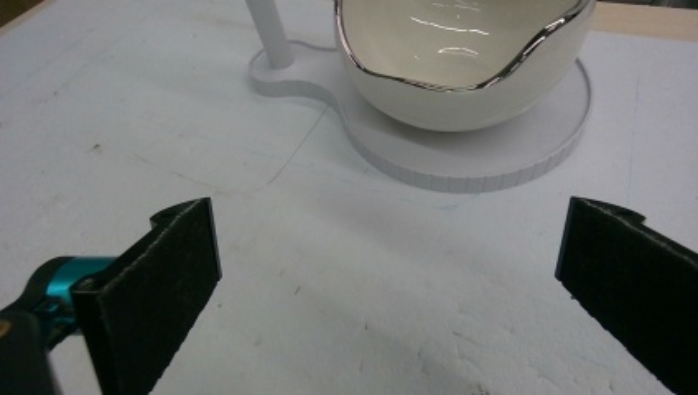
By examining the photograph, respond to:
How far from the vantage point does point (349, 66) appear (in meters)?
0.20

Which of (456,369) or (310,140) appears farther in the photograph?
(310,140)

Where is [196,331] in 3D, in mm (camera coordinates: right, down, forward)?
(-82, 73, 193)

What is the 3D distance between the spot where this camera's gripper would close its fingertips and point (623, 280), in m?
0.06

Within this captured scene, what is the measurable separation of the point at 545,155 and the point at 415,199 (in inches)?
3.18

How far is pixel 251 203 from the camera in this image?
9.35 inches

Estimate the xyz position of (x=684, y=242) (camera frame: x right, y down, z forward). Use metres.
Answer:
(0.172, 0.024, 0.183)

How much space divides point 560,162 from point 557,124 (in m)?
0.02

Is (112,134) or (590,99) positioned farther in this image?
(112,134)

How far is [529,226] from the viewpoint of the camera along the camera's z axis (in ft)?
0.66

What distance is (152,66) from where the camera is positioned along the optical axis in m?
0.35

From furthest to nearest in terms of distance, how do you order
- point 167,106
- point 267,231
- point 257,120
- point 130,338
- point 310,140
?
point 167,106
point 257,120
point 310,140
point 267,231
point 130,338

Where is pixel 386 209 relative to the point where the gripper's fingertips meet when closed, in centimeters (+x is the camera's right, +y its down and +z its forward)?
(1.4, 0.1, 10.8)

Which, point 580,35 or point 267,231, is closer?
point 580,35

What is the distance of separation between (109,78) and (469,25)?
1.101 ft

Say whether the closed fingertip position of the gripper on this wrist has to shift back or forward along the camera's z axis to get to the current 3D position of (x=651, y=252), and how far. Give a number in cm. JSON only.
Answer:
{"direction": "back", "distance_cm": 4.5}

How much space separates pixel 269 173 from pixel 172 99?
5.45 inches

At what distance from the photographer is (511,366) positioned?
0.16m

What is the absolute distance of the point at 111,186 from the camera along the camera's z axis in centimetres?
26.5

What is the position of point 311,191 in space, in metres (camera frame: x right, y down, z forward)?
(-0.024, -0.003, 0.236)

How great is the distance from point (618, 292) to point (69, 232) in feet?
0.99

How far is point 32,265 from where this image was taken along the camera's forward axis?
234 mm

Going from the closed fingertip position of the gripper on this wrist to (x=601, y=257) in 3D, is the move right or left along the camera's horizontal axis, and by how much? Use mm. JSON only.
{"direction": "right", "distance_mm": 48}

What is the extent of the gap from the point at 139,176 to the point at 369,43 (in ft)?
0.64

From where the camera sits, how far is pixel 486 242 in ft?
0.65

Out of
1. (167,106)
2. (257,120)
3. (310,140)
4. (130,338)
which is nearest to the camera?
(130,338)

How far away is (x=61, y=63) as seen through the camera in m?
0.38
